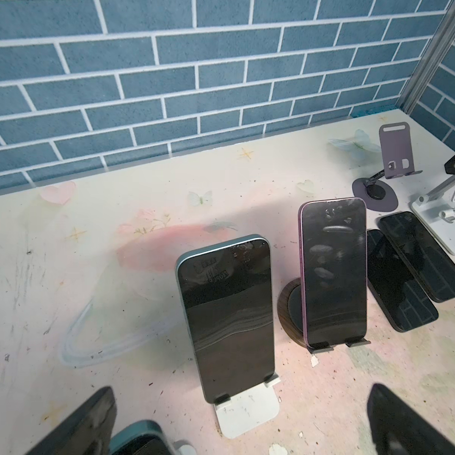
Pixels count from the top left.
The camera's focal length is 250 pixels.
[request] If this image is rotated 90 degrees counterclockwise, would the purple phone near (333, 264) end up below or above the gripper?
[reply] above
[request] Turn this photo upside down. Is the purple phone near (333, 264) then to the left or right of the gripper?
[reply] left
